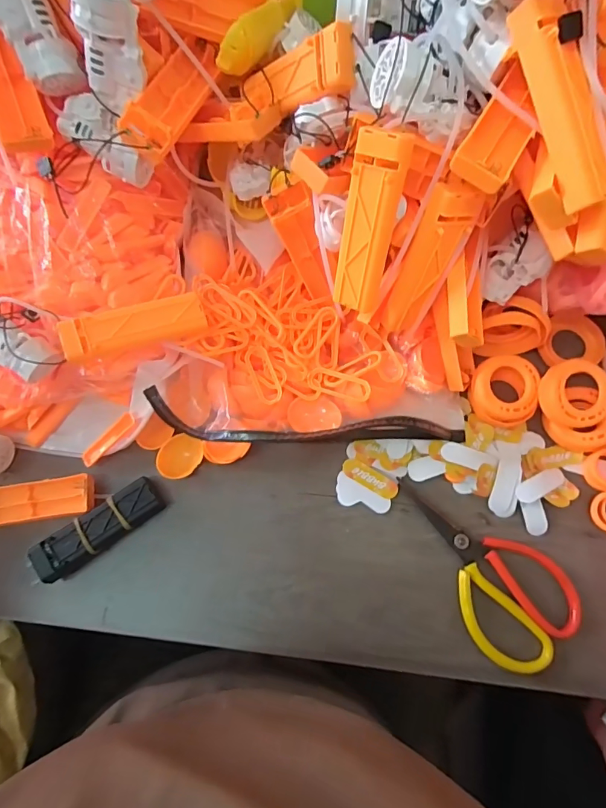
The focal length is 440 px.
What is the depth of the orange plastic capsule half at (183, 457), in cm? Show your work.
Edges: (155, 457), (203, 457)
True size ~ 4.4 cm
Size in pixels = 203 - 155 = 48 px
Distance from the camera = focal length * true size / size in pixels = 440 * 4.4 / 48 = 40.3 cm
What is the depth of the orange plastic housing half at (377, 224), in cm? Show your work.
Edges: (389, 130), (353, 311)
True size ~ 12.4 cm
Size in pixels = sqrt((389 - 353)**2 + (311 - 130)**2) = 185 px
Distance from the camera = focal length * true size / size in pixels = 440 * 12.4 / 185 = 29.5 cm
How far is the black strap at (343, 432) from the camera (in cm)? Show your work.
Edges: (146, 401), (465, 438)
True size ~ 27.1 cm
Size in pixels = sqrt((465 - 146)**2 + (438 - 401)**2) = 321 px
Distance from the camera = focal length * true size / size in pixels = 440 * 27.1 / 321 = 37.1 cm
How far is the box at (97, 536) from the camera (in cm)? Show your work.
Edges: (34, 573), (158, 488)
True size ~ 12.8 cm
Size in pixels = sqrt((158 - 34)**2 + (573 - 488)**2) = 150 px
Distance from the camera = focal length * true size / size in pixels = 440 * 12.8 / 150 = 37.5 cm
